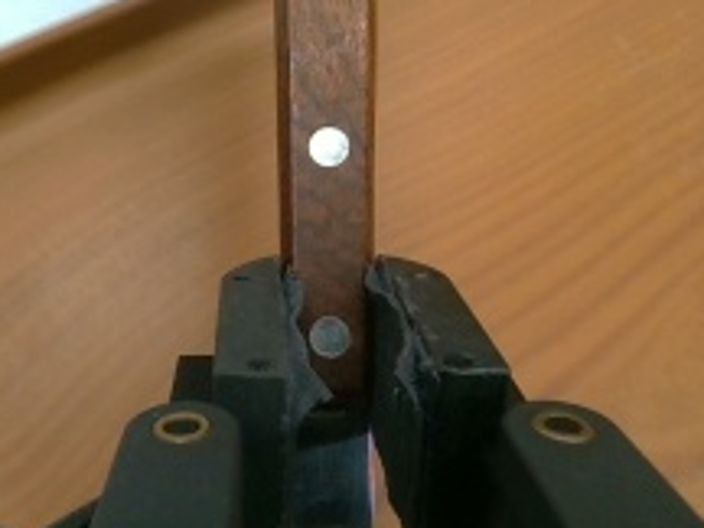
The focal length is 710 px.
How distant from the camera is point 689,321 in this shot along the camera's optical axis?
0.171 m

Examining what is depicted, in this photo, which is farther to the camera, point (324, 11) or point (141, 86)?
point (141, 86)

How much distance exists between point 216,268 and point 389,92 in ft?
0.188

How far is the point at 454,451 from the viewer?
0.257 ft

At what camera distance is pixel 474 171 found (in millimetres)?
164

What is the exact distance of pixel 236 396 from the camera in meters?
0.073

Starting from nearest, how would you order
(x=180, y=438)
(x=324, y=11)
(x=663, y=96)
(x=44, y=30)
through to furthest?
(x=180, y=438) < (x=324, y=11) < (x=44, y=30) < (x=663, y=96)

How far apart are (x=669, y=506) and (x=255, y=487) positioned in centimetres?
3.9

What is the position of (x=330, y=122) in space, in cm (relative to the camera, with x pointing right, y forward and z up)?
(-0.3, 9.6, 1.9)

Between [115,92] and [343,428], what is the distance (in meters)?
0.089

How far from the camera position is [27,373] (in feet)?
0.400

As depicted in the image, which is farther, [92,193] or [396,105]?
[396,105]

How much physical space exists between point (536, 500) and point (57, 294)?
0.096 m

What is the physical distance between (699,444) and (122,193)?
0.135 metres

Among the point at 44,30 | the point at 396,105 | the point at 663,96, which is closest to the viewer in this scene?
the point at 44,30

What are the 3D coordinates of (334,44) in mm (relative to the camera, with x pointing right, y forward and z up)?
(-3, 95, 29)

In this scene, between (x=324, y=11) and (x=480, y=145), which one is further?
(x=480, y=145)

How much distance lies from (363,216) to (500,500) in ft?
0.132

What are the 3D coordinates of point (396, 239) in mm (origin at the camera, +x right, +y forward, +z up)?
(9, 153, 5)

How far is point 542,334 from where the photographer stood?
0.158 meters

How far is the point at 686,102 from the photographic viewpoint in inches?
7.42

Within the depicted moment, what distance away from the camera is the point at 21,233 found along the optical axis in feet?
0.422

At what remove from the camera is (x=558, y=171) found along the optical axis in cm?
17.1
